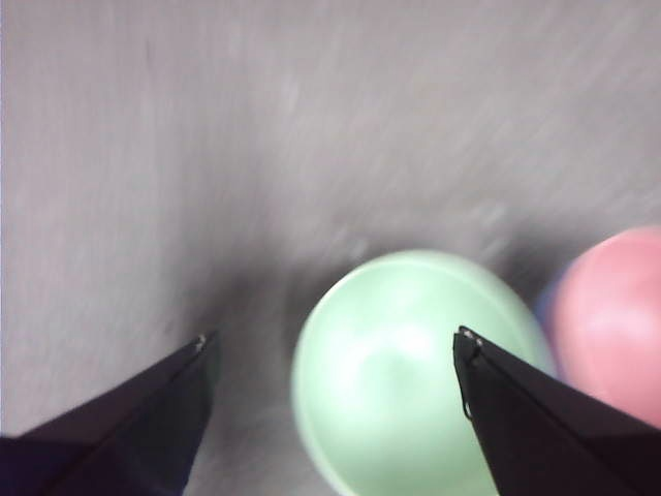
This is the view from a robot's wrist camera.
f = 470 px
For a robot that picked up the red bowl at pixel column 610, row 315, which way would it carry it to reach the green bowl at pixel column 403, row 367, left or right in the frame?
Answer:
Left
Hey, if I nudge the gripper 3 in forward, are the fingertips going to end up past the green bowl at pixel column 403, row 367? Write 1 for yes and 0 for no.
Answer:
0
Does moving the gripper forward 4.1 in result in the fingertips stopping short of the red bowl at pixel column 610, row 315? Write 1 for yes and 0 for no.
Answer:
1
